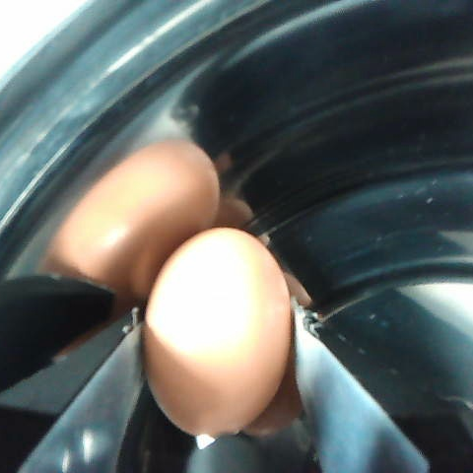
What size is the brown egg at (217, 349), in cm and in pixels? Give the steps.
Real size ≈ 5.1 cm
Endpoints: (217, 229), (217, 434)
Size in pixels = 434 − 229 = 205 px
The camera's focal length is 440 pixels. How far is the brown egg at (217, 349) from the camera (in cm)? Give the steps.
Depth = focal length × real size / size in pixels = 440 × 5.1 / 205 = 10.9 cm
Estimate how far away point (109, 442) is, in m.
0.100
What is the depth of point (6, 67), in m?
0.090
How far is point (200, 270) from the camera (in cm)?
11.2
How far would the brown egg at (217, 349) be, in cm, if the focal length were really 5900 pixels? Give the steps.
Depth = focal length × real size / size in pixels = 5900 × 5.1 / 205 = 146.8 cm
